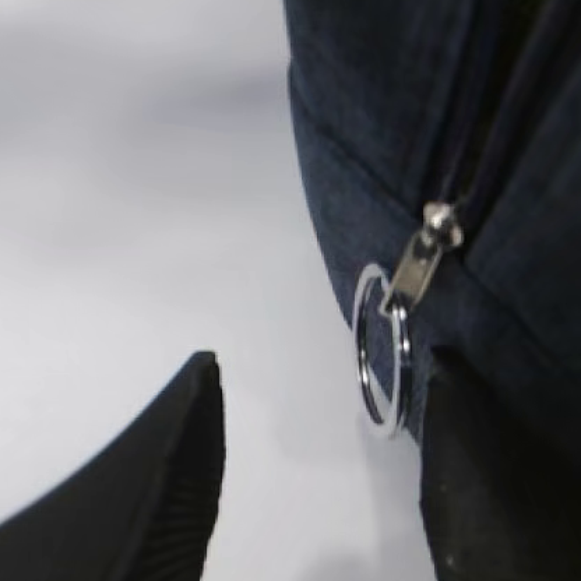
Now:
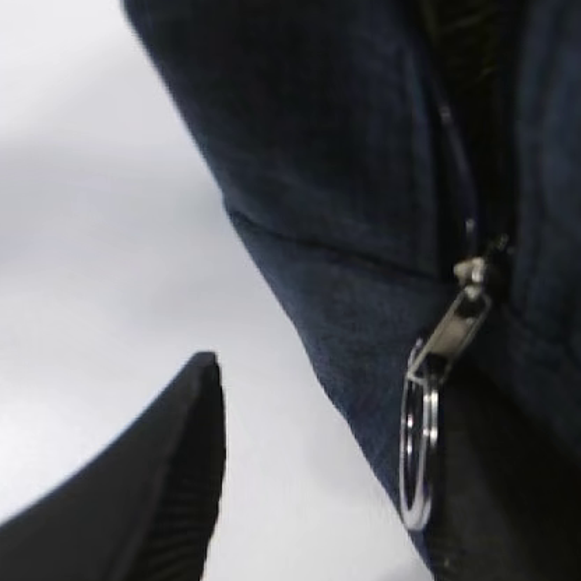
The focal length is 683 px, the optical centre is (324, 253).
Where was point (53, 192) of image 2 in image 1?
[50, 85]
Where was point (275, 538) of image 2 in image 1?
[279, 412]
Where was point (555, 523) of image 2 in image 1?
on the gripper
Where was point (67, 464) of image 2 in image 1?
[76, 341]
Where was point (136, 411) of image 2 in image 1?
[142, 297]
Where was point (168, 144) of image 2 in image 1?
[168, 49]
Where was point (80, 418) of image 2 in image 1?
[87, 300]
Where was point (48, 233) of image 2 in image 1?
[46, 125]
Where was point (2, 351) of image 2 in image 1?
[3, 234]
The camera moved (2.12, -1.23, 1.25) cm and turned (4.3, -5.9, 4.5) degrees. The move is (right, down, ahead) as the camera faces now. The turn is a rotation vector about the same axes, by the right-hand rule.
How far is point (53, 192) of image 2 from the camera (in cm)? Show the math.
Same point in image 1: (50, 85)
Lens distortion: small
Without the rotation = (50, 85) rotated by (-4.3, 5.9, -4.5) degrees = (122, 161)
Parallax in x = 122 - 53 = 69 px
Pixels from centre = 122 - 324 = -202 px
Depth = (focal length * move right - pixels from centre * move ahead) / parallax = (683 * 2.12 - (-202) * 1.25) / 69 = (1447.96 - (-252.5)) / 69 = 1700.46 / 69 = 24.6 cm
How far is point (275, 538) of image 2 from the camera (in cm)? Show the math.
Same point in image 1: (279, 412)
Lens distortion: small
Without the rotation = (279, 412) rotated by (-4.3, 5.9, -4.5) degrees = (364, 467)
Parallax in x = 364 - 275 = 89 px
Pixels from centre = 364 - 324 = 40 px
Depth = (focal length * move right - pixels from centre * move ahead) / parallax = (683 * 2.12 - 40 * 1.25) / 89 = (1447.96 - 50) / 89 = 1397.96 / 89 = 15.7 cm
